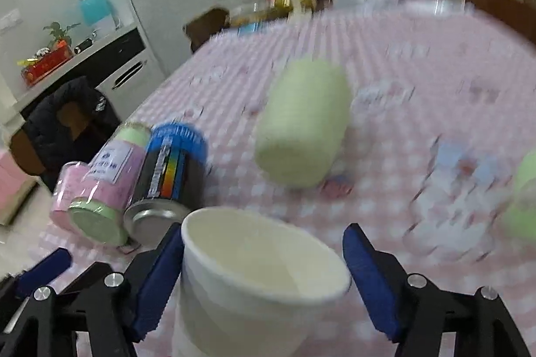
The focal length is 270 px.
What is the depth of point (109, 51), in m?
1.158
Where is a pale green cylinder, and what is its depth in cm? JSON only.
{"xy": [305, 116], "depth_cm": 20.1}
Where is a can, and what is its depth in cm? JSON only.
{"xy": [169, 189], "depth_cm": 18.8}
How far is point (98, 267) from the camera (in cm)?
11.8
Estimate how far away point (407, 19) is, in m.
0.537
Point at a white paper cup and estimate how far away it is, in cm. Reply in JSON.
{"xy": [239, 337], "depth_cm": 7.7}
